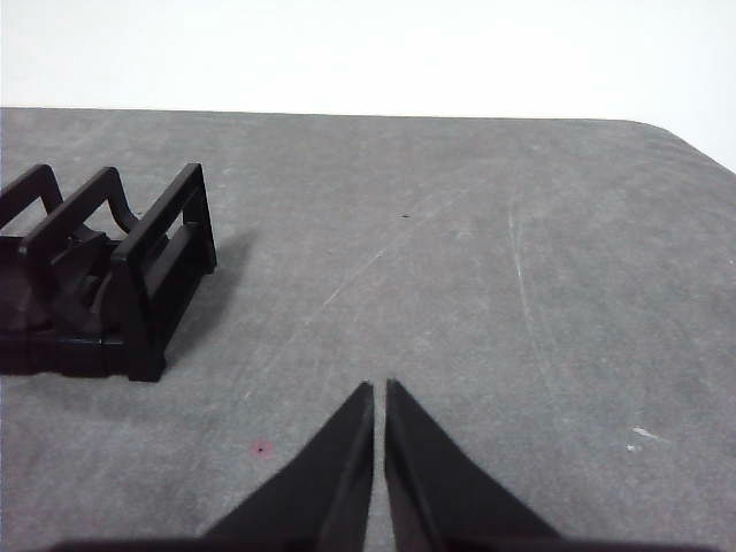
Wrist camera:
- Which one's further back, the surface at (644, 133) or the surface at (202, 308)? Answer in JSON.
- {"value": "surface at (644, 133)"}
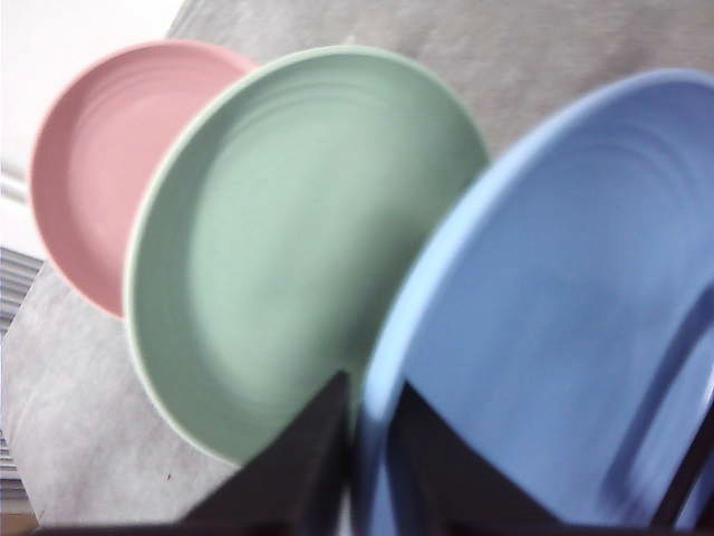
- Which one's further back, the surface at (590, 194) or the surface at (474, 95)? Answer in JSON.
- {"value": "surface at (474, 95)"}
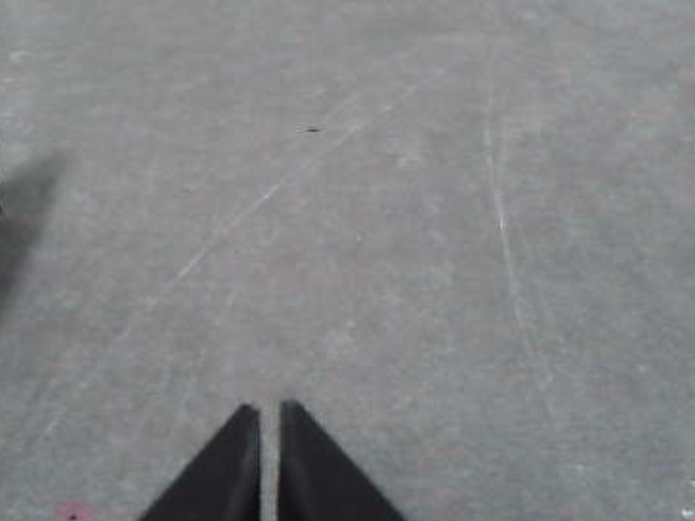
- Which one's further back, the surface at (147, 382) or the surface at (686, 12)? Answer in JSON.
- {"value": "surface at (686, 12)"}
